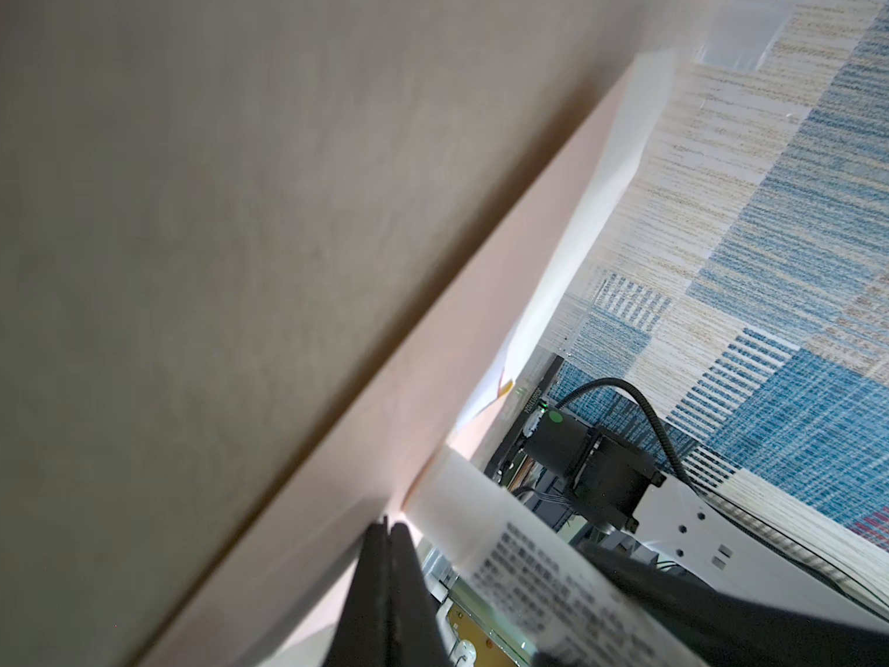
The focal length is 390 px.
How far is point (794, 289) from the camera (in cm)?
50.3
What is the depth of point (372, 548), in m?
0.081
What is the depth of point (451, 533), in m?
0.104
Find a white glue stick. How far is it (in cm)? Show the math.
Position in the image: (583, 624)
Opposite edges: (517, 627), (580, 555)
Apparent size = √((580 - 517)² + (627 - 555)²) = 96 px
Actual size ≈ 2.3 cm
Distance = focal length · actual size / apparent size = 390 · 2.3 / 96 = 9.3 cm
